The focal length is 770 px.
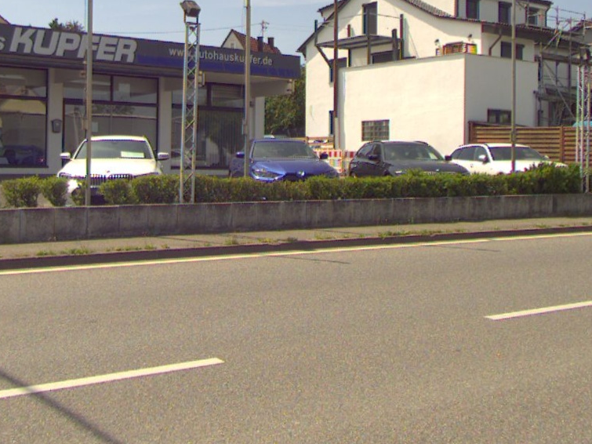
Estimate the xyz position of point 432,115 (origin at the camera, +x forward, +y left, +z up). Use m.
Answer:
(33.43, -5.50, 4.29)

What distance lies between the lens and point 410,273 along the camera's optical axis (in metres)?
9.28

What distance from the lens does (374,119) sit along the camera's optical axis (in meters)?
35.9

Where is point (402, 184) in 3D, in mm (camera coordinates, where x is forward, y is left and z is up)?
(15023, -1921, 688)

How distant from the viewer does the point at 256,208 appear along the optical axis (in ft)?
41.6

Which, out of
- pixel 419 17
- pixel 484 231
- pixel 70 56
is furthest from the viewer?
pixel 419 17

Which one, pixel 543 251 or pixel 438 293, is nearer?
pixel 438 293

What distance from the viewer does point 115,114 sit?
92.7 ft

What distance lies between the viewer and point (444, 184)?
15.6 meters

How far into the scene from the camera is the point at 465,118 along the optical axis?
107 feet

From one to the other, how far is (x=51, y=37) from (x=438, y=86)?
18131mm

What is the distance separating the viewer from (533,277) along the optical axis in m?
9.33

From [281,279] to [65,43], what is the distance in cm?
1419

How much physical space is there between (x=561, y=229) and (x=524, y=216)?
0.86 meters

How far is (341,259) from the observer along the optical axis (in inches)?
395

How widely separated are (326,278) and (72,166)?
5689 millimetres

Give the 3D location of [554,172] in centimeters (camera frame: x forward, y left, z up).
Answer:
(1787, -541, 106)

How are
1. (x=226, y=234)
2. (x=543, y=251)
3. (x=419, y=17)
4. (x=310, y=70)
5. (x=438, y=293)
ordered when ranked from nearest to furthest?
(x=438, y=293)
(x=226, y=234)
(x=543, y=251)
(x=419, y=17)
(x=310, y=70)

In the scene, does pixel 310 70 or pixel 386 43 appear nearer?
pixel 386 43

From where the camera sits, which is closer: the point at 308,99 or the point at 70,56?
the point at 70,56

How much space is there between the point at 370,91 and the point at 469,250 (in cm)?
2520

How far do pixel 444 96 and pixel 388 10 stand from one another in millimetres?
9508

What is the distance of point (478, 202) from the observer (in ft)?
52.8
